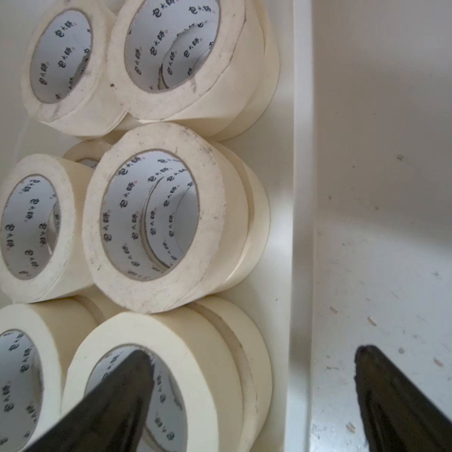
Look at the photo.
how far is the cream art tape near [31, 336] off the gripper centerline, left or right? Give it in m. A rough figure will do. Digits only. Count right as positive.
-0.16

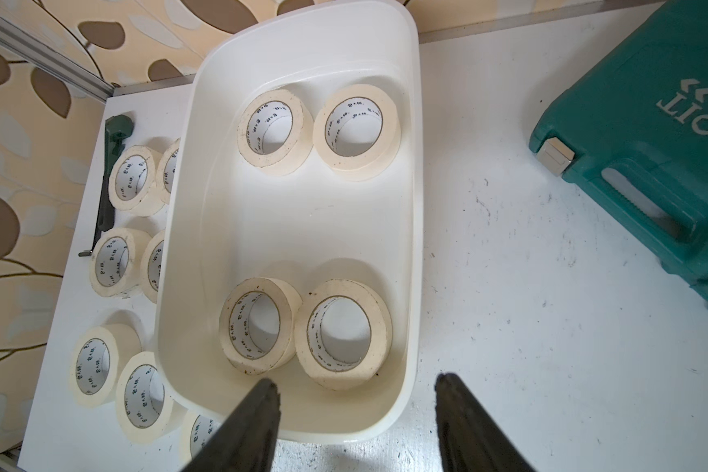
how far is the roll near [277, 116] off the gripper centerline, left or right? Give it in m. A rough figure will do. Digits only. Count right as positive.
-0.12

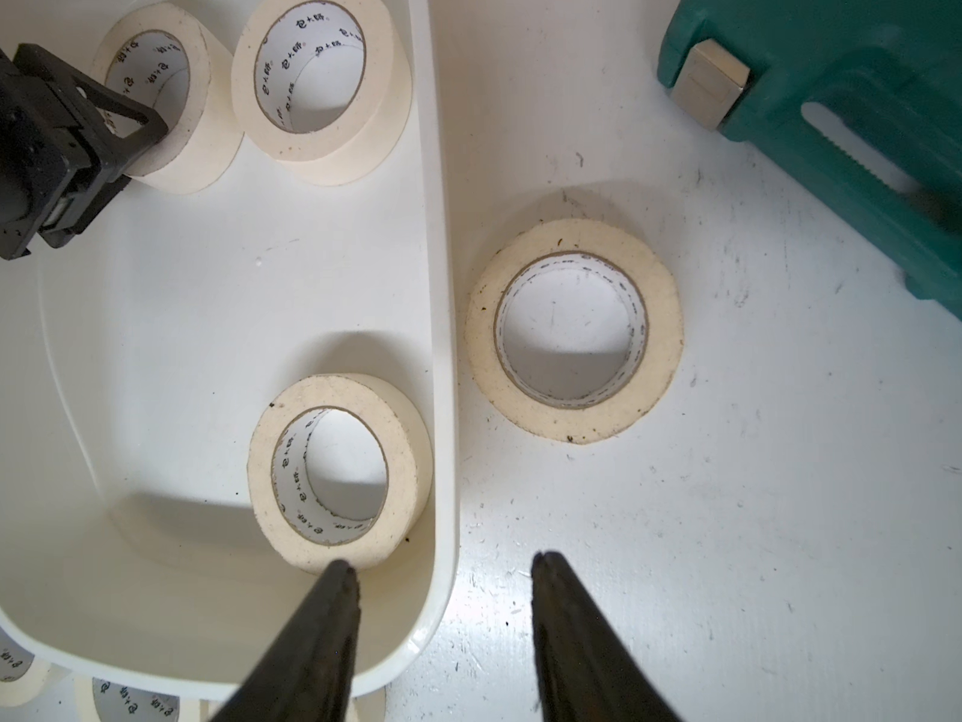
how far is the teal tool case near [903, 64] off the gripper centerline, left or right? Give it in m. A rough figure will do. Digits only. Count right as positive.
0.20

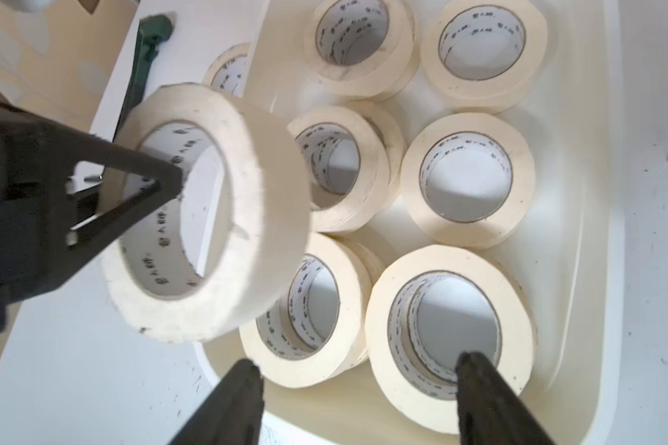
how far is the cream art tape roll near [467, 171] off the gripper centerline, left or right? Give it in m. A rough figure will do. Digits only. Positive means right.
0.11

